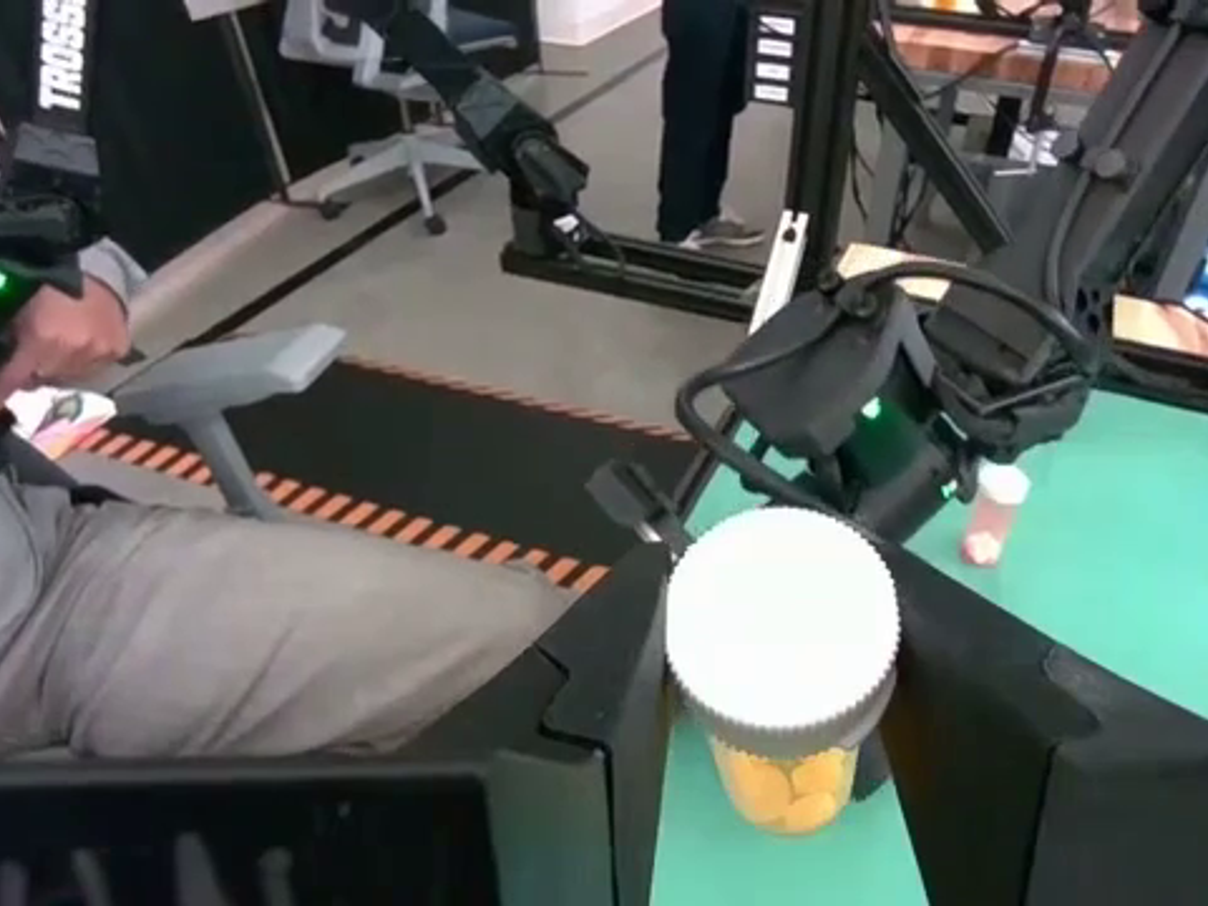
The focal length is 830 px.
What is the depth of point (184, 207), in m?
2.275
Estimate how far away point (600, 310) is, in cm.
216.1
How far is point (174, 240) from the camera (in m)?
2.286
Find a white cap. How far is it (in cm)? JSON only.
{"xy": [778, 595], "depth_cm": 8.5}
